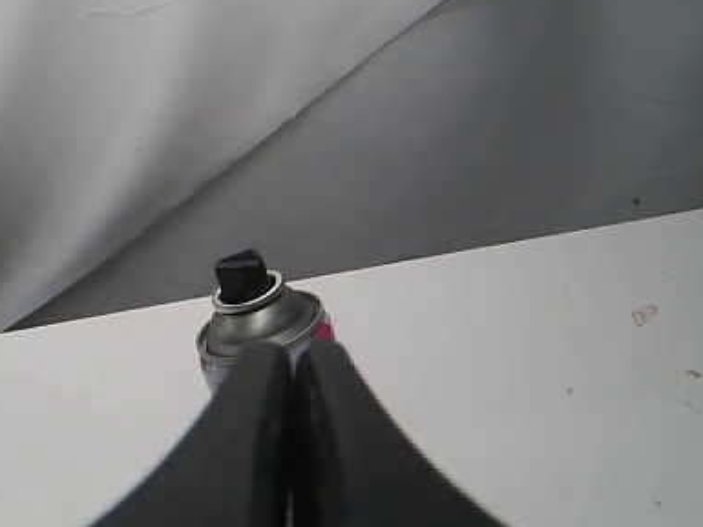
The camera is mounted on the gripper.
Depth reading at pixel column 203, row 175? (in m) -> Roughly 1.030 m
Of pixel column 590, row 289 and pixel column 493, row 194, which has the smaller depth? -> Pixel column 590, row 289
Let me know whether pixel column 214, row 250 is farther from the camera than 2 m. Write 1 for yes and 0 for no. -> 0
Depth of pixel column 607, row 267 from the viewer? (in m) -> Roughly 0.629 m
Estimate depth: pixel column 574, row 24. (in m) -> Roughly 0.917 m
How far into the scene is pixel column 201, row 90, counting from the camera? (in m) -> Roughly 0.980 m
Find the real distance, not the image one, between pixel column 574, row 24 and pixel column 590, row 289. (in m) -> Roughly 0.407 m
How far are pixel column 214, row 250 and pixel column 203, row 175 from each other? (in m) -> Roughly 0.102 m
